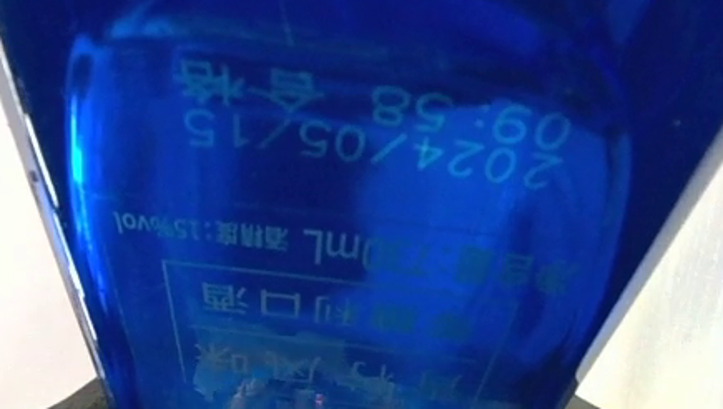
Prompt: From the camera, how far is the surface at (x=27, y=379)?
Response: Around 0.818 metres

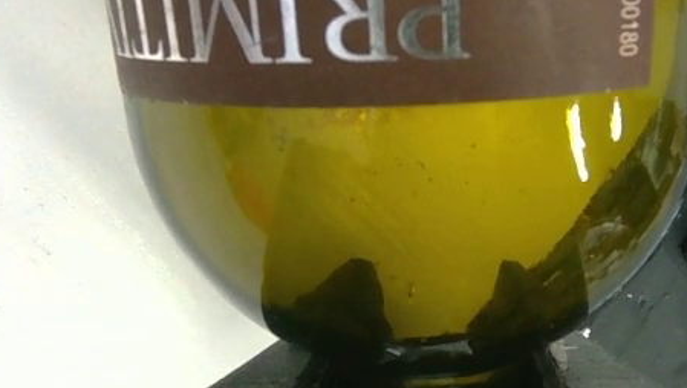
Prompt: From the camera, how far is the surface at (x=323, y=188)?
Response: Around 0.085 metres

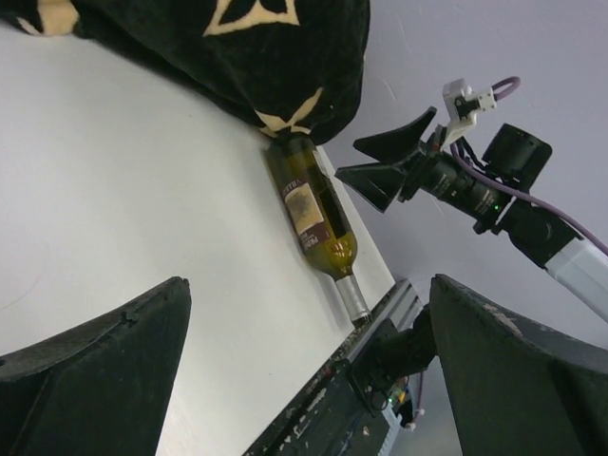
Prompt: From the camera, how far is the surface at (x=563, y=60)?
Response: Around 0.708 metres

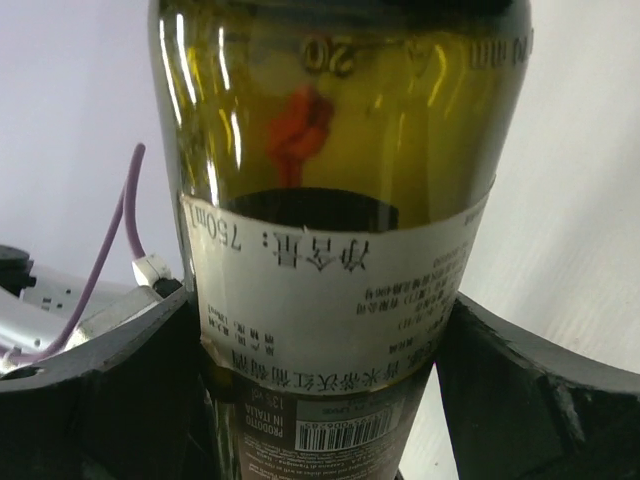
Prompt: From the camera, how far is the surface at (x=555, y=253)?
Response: Around 0.241 metres

